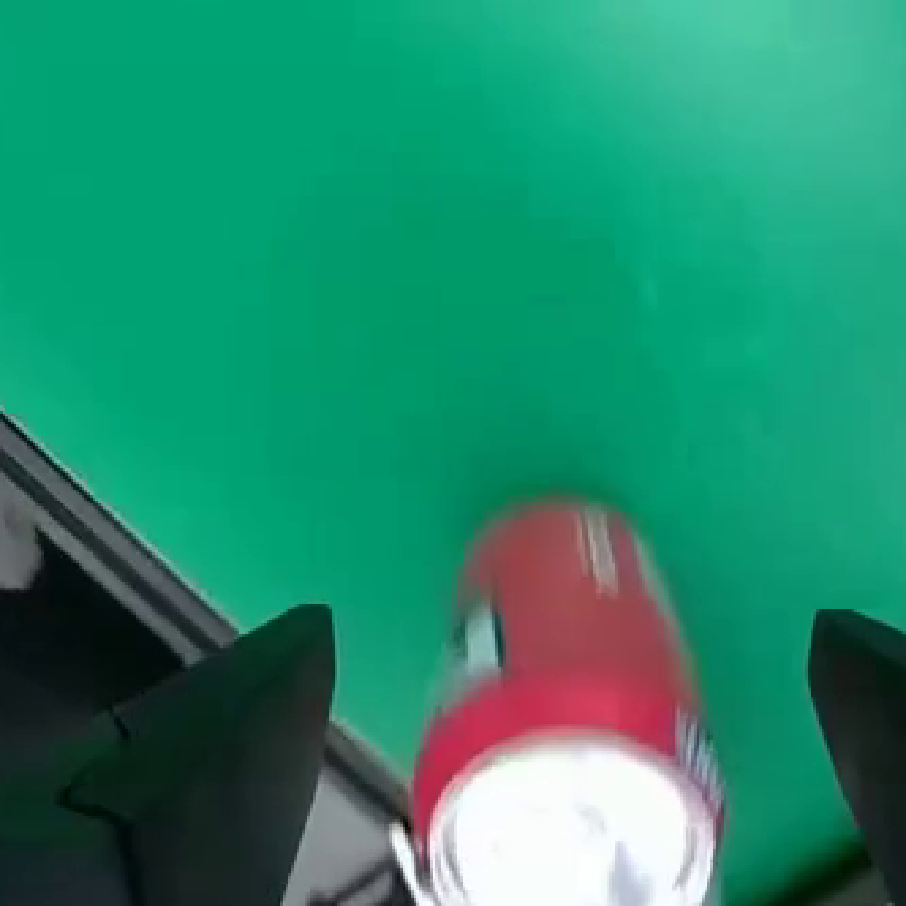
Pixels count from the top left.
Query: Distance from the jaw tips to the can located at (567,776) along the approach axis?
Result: The approach-axis offset between the TCP and the can located at (567,776) is 0.035 metres.
